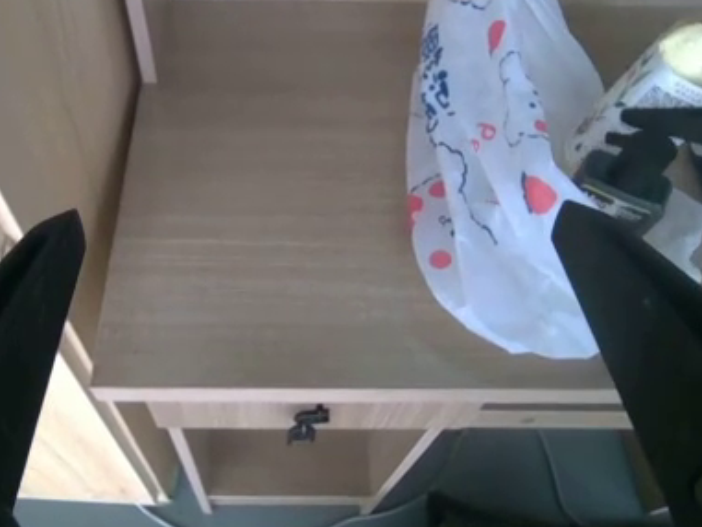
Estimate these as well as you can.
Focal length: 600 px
measured depth of the white translucent plastic shopping bag (inches): 19.3
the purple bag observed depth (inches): Purple bag not visible
distance from the spot at pixel [614, 347] to the spot at pixel [505, 91] (inches): 14.8
the spot at pixel [194, 104] to the spot at pixel [478, 424] straight line (inches): 16.6
